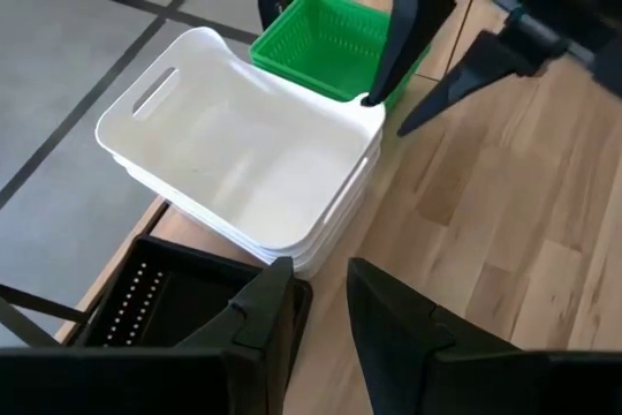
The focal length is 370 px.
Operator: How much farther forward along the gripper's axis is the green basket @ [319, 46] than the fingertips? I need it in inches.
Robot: About 17.0 inches, forward only.
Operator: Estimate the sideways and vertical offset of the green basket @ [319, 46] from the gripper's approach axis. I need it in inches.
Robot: Shift 0.9 inches right and 3.6 inches up.
